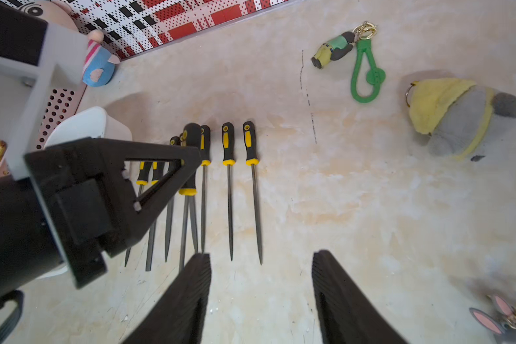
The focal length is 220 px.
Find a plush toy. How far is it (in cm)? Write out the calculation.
Location: (458, 111)
Endpoints: (456, 156), (467, 80)
Span in pixels = sqrt((467 - 456)^2 + (156 - 80)^2) = 77 px
Actual span: about 6.5 cm
Depth = focal length * actual span / span in pixels = 220 * 6.5 / 77 = 18.6 cm
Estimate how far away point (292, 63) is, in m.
0.34
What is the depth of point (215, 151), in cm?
34.3
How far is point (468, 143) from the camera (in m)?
0.19
